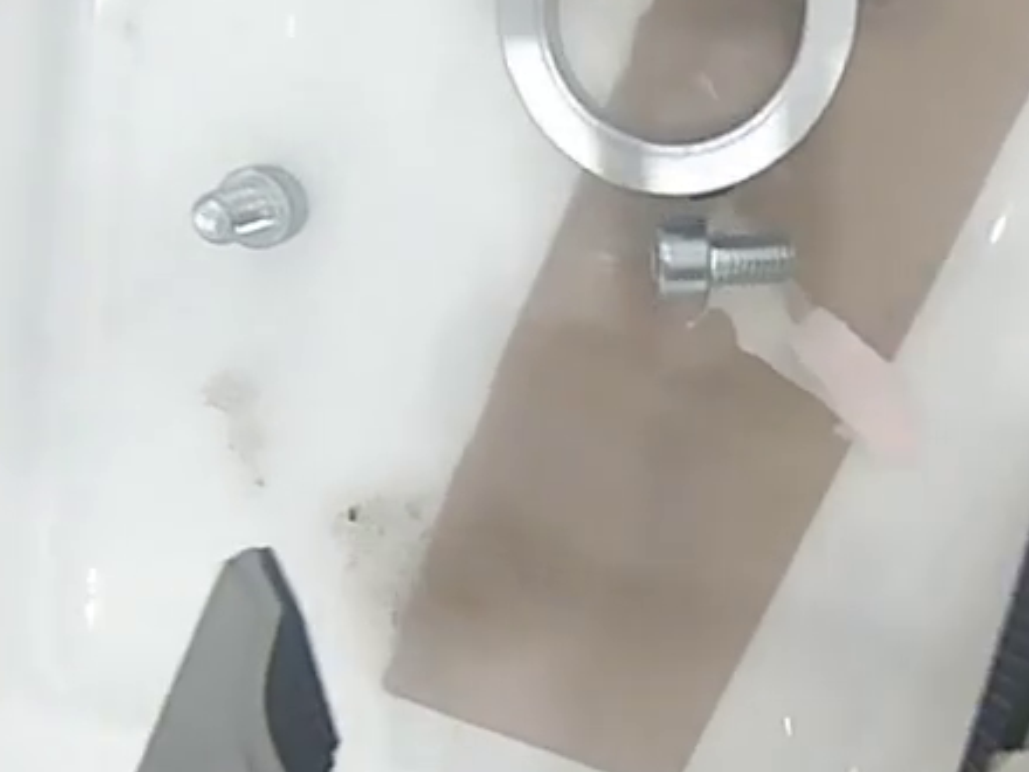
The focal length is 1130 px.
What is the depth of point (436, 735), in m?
0.22
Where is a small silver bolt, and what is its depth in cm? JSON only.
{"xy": [258, 207], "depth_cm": 17.1}
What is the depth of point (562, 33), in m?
0.17
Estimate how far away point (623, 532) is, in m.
0.20
